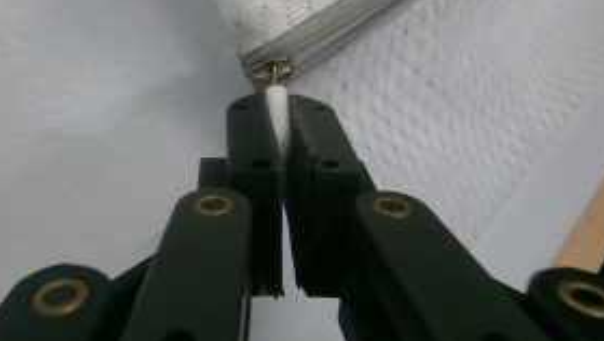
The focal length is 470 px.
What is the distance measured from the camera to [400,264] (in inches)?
2.58

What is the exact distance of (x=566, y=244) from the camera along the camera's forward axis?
0.20 meters

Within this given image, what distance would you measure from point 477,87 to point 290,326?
12.0 cm

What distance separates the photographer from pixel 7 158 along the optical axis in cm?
10.4

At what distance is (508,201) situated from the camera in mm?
188

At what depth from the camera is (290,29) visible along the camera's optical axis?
11.9 cm

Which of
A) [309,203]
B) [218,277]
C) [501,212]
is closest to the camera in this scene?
[218,277]

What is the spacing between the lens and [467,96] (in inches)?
7.35

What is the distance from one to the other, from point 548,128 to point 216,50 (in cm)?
14.7

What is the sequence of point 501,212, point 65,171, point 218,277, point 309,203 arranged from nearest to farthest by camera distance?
1. point 218,277
2. point 309,203
3. point 65,171
4. point 501,212

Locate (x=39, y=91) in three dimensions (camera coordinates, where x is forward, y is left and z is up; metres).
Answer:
(0.112, 0.067, 0.020)

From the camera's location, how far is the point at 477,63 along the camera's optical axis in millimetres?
193

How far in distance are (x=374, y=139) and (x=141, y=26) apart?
0.08 m

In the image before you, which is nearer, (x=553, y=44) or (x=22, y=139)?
(x=22, y=139)

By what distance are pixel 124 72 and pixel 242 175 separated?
0.06 m

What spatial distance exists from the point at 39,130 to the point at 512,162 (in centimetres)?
16.9

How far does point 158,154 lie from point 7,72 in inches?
1.72

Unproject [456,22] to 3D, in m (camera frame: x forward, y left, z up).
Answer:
(0.190, -0.060, 0.058)

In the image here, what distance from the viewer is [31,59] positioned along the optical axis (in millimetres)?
113

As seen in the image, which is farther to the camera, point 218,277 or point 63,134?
point 63,134

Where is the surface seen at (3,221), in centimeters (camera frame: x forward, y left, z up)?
(10.0, 6.9, -1.2)

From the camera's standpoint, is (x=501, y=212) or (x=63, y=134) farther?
(x=501, y=212)

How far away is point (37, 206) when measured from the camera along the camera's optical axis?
104 millimetres
